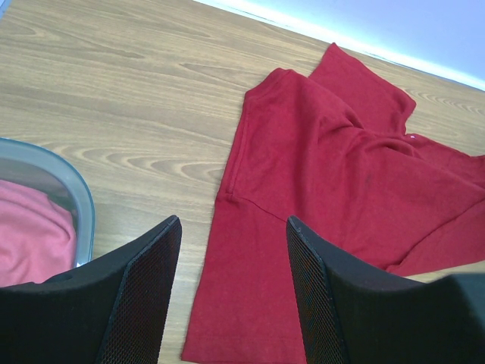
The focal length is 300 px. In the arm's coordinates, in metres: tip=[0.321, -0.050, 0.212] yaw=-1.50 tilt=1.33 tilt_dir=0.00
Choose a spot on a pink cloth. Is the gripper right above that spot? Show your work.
Pink cloth: at (38, 234)
Where the gripper would land: (187, 279)
Error right in the picture ≈ -0.134 m
Error up in the picture ≈ 0.023 m
Picture right, in the arm's axes = (cos(yaw), sin(yaw)) = (cos(-1.50), sin(-1.50)) = (0.071, -0.997)
Picture up, in the arm's axes = (-sin(yaw), cos(yaw)) = (0.997, 0.071)
Move = error right × picture right + error up × picture up = -0.134 × (0.071, -0.997) + 0.023 × (0.997, 0.071) = (0.013, 0.135) m
Goal = tip + move = (0.321, -0.050) + (0.013, 0.135) = (0.334, 0.085) m
Length of the move = √(0.013² + 0.135²) = 0.136 m
Lined up (within 0.02 m)? 0.136 ≥ 0.02, so no
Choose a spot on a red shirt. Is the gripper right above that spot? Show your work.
Red shirt: at (323, 153)
Where the gripper would land: (187, 279)
Error right in the picture ≈ 0.176 m
Error up in the picture ≈ 0.175 m
Picture right, in the arm's axes = (cos(yaw), sin(yaw)) = (cos(-1.50), sin(-1.50)) = (0.071, -0.997)
Picture up, in the arm's axes = (-sin(yaw), cos(yaw)) = (0.997, 0.071)
Move = error right × picture right + error up × picture up = 0.176 × (0.071, -0.997) + 0.175 × (0.997, 0.071) = (0.187, -0.163) m
Goal = tip + move = (0.321, -0.050) + (0.187, -0.163) = (0.508, -0.213) m
Length of the move = √(0.187² + (-0.163)²) = 0.248 m
Lined up (within 0.02 m)? 0.248 ≥ 0.02, so no
